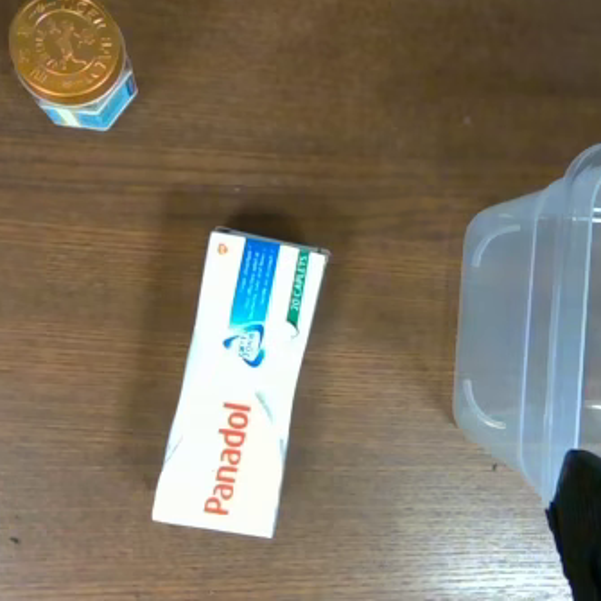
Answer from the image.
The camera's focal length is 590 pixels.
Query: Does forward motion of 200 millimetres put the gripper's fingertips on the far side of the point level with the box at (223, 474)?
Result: yep
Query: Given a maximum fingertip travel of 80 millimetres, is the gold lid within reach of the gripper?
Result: nope
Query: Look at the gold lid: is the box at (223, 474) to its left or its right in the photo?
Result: right
